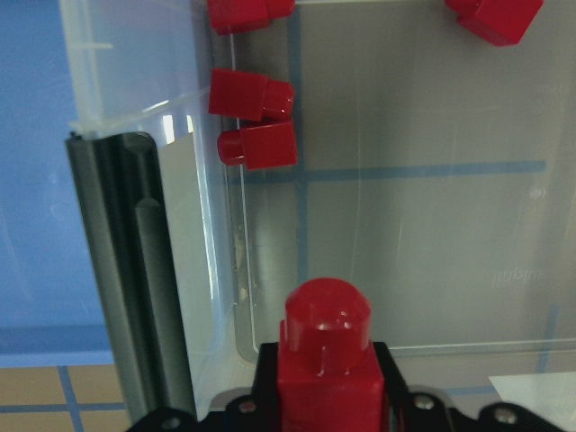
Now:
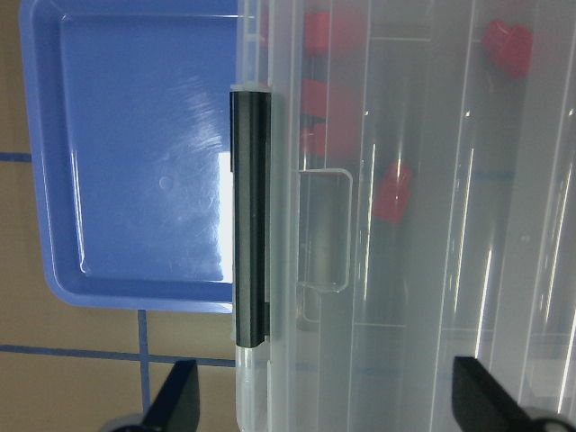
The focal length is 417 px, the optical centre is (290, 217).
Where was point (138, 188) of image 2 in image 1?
[25, 220]
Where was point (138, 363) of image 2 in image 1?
[67, 413]
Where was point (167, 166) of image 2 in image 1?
[58, 191]
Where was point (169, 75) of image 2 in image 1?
[38, 71]
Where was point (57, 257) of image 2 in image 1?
out of view
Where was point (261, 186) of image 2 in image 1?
[137, 272]
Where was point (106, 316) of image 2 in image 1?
[18, 369]
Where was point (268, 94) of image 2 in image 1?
[125, 136]
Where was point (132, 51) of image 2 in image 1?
out of view
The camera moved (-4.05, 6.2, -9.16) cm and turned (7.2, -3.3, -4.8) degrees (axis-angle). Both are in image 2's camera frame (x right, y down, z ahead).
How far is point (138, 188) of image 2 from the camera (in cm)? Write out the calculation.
In image 1: (25, 220)
Lens distortion: small
Without the rotation = (25, 220) rotated by (-7.2, 3.3, 4.8) degrees = (55, 251)
Parallax in x = 55 - 138 = -83 px
Pixels from centre = 55 - 290 = -235 px
Depth = (focal length * move right - pixels from centre * move ahead) / parallax = (417 * (-4.05) - (-235) * (-9.16)) / (-83) = (-1688.85 - 2152.6) / (-83) = -3841.45 / (-83) = 46.3 cm
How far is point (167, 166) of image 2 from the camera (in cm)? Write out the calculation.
In image 1: (58, 191)
Lens distortion: small
Without the rotation = (58, 191) rotated by (-7.2, 3.3, 4.8) degrees = (90, 226)
Parallax in x = 90 - 167 = -77 px
Pixels from centre = 90 - 290 = -200 px
Depth = (focal length * move right - pixels from centre * move ahead) / parallax = (417 * (-4.05) - (-200) * (-9.16)) / (-77) = (-1688.85 - 1832) / (-77) = -3520.85 / (-77) = 45.7 cm
